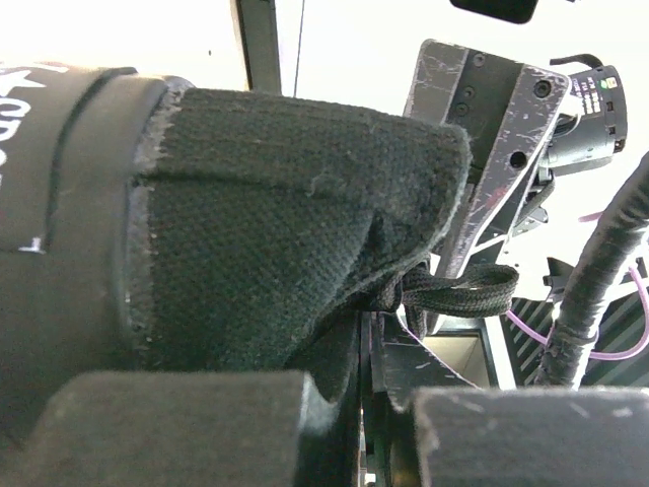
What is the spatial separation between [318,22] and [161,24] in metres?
0.526

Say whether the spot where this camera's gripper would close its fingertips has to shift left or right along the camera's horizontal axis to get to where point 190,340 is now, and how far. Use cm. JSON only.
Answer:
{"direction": "left", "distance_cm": 3.3}

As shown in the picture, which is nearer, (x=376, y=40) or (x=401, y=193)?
(x=401, y=193)

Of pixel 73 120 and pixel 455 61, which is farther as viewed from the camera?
pixel 455 61

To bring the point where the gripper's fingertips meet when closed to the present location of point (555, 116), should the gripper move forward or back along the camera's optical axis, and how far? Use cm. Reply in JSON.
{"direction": "forward", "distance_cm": 3.1}

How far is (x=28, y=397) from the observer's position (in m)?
0.056

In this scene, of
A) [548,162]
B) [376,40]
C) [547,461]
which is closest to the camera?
[547,461]

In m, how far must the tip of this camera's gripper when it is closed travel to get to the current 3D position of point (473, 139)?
0.103

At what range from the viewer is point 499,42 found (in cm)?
61.4

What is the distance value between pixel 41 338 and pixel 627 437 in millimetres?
59

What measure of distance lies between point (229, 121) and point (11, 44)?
0.153 feet

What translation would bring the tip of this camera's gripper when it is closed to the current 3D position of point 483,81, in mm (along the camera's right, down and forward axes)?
(58, -94, 47)

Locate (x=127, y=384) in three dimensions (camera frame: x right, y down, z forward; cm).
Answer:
(-1.6, 1.1, 3.6)

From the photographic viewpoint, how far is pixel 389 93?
684 millimetres

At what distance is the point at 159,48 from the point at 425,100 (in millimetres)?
111

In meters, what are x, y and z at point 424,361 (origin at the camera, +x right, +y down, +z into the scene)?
(0.021, 0.024, 0.089)

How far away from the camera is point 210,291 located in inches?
2.23

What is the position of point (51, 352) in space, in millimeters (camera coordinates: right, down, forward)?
(-31, 13, 54)

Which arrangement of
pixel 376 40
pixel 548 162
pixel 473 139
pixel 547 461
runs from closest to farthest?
pixel 547 461
pixel 473 139
pixel 548 162
pixel 376 40

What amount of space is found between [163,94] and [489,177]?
147 mm

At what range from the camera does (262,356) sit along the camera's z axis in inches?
2.67

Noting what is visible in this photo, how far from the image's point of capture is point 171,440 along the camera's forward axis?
0.033 m

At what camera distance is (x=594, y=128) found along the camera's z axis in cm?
25.1

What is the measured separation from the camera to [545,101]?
18.0cm

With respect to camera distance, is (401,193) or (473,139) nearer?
(401,193)

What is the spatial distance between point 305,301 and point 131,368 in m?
0.023

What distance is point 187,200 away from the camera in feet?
0.181
